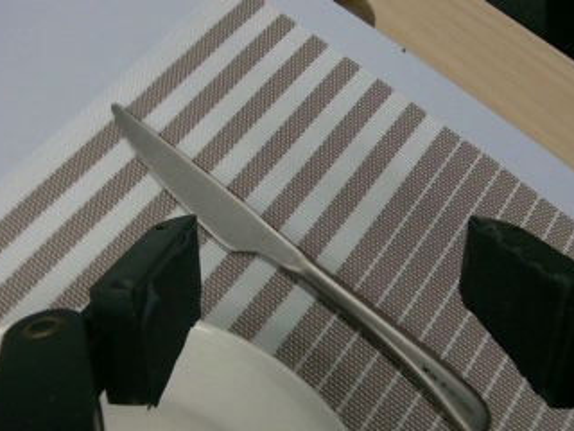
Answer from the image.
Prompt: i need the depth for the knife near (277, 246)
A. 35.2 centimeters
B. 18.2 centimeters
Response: B

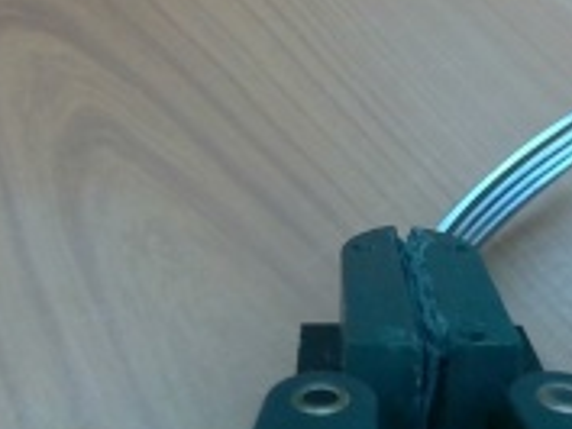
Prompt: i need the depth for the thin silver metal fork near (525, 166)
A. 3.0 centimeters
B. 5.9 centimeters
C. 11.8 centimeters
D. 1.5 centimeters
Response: C

